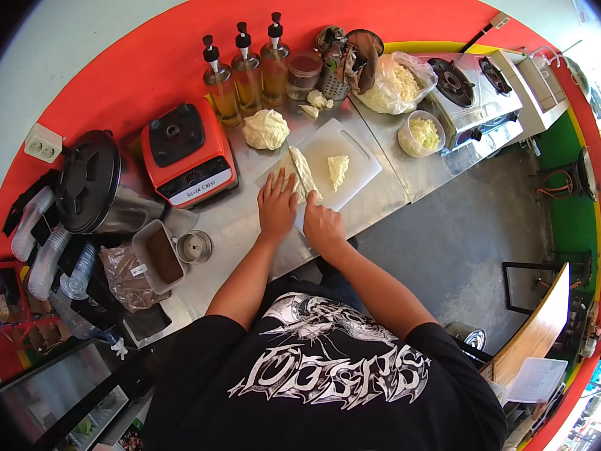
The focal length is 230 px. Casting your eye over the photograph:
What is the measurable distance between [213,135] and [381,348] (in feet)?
1.646

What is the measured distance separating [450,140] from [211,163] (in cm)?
71.6

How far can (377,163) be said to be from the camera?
0.631 meters

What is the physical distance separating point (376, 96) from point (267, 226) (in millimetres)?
493

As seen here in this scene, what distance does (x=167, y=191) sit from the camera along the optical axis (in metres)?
0.456

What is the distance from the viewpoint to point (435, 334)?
307mm

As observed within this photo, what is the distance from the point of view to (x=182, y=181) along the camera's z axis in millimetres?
456

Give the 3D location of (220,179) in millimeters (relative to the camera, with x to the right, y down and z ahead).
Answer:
(-191, -109, 517)

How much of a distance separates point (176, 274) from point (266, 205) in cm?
29.1

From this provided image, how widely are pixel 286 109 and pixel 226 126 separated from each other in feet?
0.675

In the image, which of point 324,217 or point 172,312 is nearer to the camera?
point 324,217

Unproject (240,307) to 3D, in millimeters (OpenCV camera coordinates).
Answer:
(-109, 147, 387)

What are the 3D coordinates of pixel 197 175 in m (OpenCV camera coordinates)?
(-0.227, -0.110, 0.464)

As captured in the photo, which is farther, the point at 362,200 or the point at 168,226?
the point at 362,200

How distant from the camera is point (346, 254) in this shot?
444 millimetres

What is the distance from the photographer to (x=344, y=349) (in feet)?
0.881

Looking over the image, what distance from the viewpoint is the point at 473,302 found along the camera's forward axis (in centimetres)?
142.5

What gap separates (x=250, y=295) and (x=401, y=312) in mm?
281

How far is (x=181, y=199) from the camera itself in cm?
50.3

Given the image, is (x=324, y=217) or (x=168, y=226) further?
(x=168, y=226)

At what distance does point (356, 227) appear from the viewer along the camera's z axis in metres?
0.688
